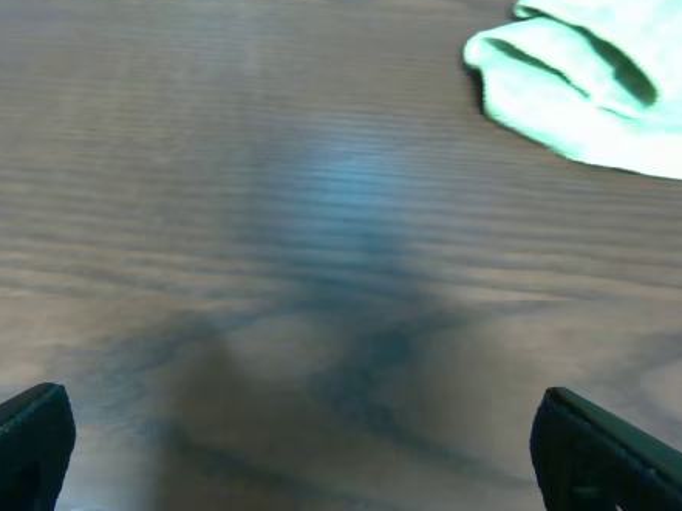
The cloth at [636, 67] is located 26.1 centimeters from the end effector's fingertips.
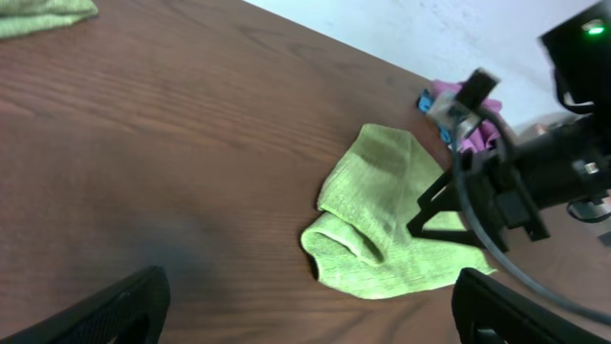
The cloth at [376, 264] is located 25.9 centimeters from the end effector's fingertips.
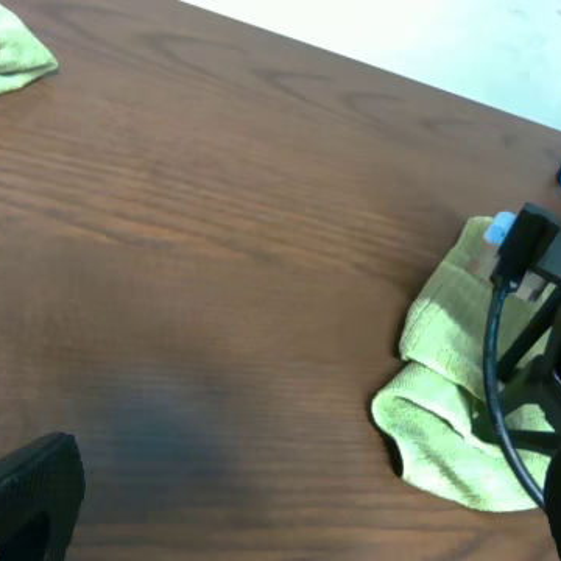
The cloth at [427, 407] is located 23.2 centimeters from the end effector's fingertips.
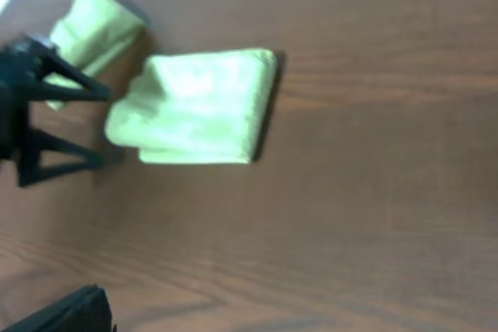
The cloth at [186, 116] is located 35.1 centimeters from the end effector's fingertips.
